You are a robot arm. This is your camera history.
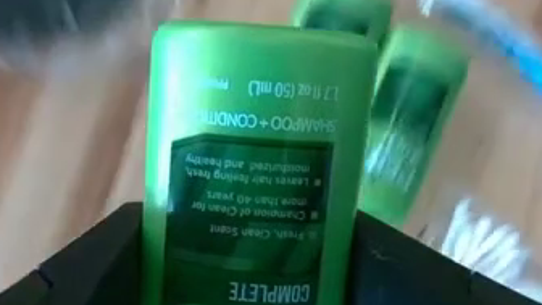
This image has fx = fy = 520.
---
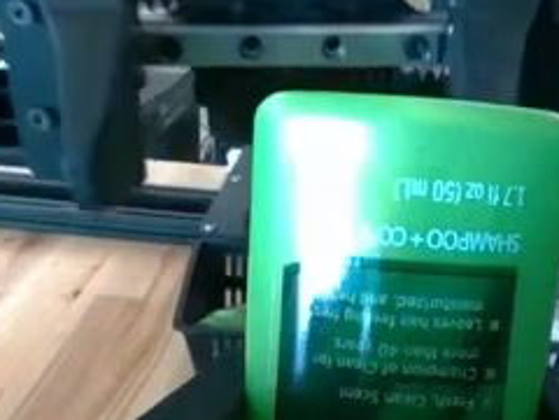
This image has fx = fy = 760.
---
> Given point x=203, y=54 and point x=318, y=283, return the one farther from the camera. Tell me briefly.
Point x=203, y=54 is the more distant one.
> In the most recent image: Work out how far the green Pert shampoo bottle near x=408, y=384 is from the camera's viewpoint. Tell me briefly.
That's 8.6 centimeters.
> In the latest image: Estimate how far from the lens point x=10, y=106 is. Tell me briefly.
Looks like 20.5 centimeters.
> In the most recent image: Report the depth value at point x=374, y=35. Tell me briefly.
Its depth is about 18.2 centimeters.
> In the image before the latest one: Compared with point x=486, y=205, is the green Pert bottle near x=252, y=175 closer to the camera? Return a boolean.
True
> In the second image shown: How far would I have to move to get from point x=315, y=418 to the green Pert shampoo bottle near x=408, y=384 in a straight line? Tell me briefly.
Approximately 1.2 centimeters.
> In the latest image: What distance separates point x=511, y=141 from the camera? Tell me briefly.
I'd say 8.5 centimeters.
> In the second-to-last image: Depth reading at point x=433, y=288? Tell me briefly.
Close to 7.4 centimeters.
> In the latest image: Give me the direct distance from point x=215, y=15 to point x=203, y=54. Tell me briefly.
It's about 1.2 centimeters.
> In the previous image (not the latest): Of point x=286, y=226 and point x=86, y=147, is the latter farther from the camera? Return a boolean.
True
